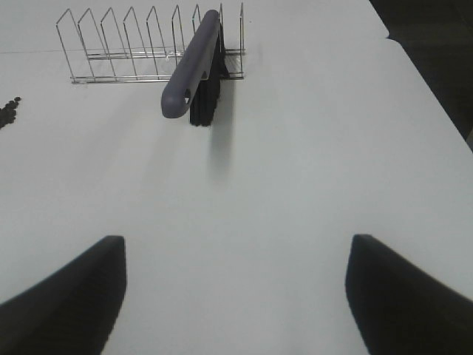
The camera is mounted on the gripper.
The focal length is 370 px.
What distance is the brush at (x=193, y=66) from the robot's fingertips?
=> 36.6 centimetres
